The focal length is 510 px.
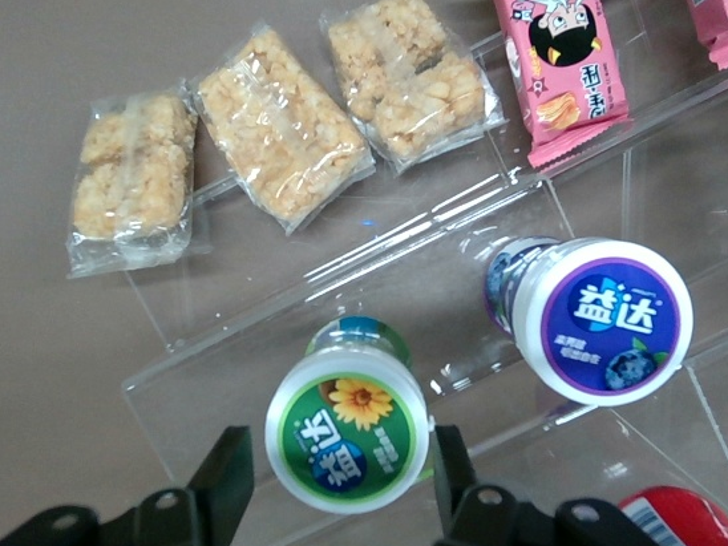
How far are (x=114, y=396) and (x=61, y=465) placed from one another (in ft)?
0.205

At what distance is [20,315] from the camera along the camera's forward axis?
1.135ft

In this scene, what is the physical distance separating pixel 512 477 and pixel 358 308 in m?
0.151

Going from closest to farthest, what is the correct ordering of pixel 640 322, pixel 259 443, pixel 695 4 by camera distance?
1. pixel 640 322
2. pixel 695 4
3. pixel 259 443

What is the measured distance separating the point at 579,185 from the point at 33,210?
1.167 ft

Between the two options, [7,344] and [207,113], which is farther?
[7,344]

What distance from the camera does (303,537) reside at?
34.8 centimetres

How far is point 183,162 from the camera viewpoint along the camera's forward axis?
0.298 meters

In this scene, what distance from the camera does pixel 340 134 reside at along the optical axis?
27.3 centimetres

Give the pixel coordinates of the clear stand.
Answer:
(585,203)

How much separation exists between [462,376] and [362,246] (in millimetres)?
107

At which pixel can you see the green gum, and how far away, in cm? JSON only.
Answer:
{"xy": [346, 431], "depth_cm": 16.7}

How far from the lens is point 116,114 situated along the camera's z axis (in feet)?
1.020

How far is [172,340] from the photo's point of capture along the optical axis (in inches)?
13.46

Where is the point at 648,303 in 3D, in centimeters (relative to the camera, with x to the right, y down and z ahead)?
(9.1, 1.0, 16.0)

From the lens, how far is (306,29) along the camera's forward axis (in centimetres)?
32.3

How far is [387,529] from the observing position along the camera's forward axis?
34.3cm

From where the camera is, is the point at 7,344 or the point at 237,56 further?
the point at 7,344

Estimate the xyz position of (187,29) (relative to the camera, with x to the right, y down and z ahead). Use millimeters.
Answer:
(-112, -155, 326)
